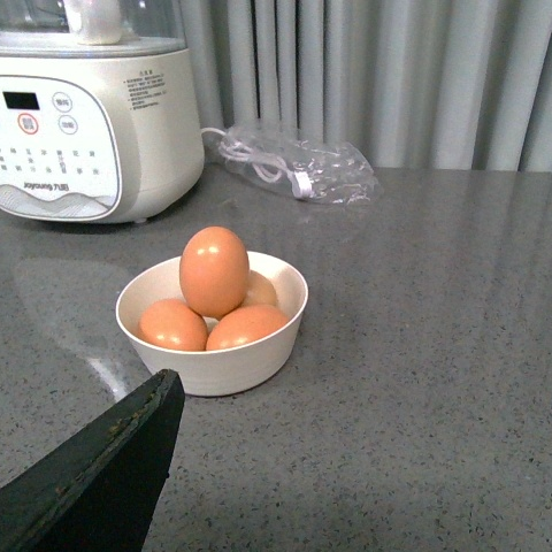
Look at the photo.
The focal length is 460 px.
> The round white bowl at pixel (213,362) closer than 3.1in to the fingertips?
No.
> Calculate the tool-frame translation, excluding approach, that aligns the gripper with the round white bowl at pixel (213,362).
Left: 2.7in, down: 3.7in.
